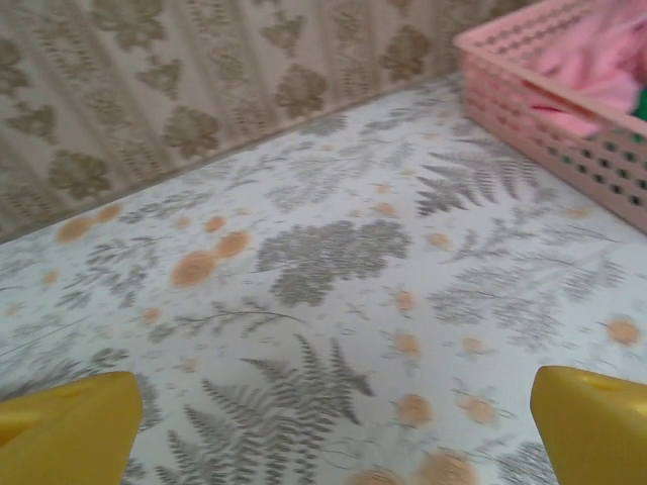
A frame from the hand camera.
Looking down the gripper's axis, the fingertips are behind the pink lattice basket at pixel (605, 164) by twenty-two centimetres.
For alignment with the pink lattice basket at pixel (605, 164), the direction of travel is right.
